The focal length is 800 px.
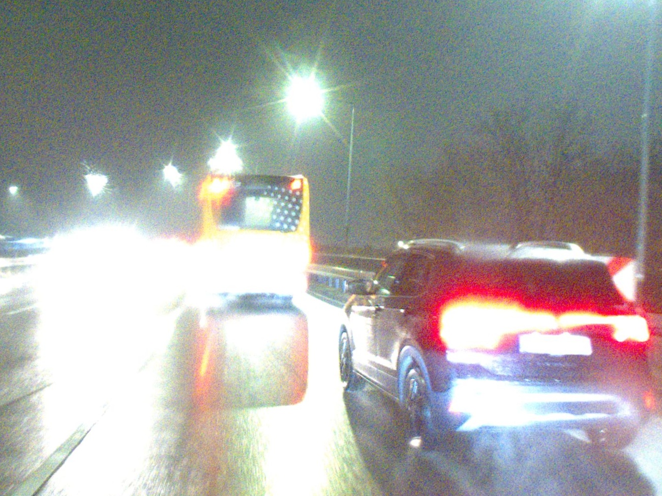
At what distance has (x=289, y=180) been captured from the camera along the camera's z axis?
18473mm

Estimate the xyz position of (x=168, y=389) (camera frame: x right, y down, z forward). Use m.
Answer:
(-1.76, 1.45, 8.59)

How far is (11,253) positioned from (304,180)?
2880 cm

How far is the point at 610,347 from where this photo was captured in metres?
5.29

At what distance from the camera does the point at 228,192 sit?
18356 millimetres

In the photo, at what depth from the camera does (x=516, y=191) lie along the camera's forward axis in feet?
120

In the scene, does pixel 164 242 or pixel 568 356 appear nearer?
pixel 568 356

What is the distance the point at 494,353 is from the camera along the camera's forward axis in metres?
5.23

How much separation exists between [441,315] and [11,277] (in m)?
26.8

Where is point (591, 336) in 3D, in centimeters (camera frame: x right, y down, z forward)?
(167, 54, 528)

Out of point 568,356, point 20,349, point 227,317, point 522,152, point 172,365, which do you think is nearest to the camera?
point 568,356

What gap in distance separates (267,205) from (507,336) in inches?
533

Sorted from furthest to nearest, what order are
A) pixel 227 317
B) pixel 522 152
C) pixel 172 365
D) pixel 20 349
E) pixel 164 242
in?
pixel 164 242, pixel 522 152, pixel 227 317, pixel 20 349, pixel 172 365

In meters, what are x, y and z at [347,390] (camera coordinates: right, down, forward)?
(0.18, 1.44, 8.54)

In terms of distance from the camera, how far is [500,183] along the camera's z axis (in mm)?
37783

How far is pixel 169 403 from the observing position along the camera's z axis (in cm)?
783

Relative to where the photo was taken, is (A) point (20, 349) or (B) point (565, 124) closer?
(A) point (20, 349)

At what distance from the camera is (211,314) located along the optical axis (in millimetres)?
17702

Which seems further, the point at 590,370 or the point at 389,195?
the point at 389,195

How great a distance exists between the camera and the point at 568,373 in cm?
525

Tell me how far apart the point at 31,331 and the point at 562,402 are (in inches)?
423

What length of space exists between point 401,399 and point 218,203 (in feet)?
40.5

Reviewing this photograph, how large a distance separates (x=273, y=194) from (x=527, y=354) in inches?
534
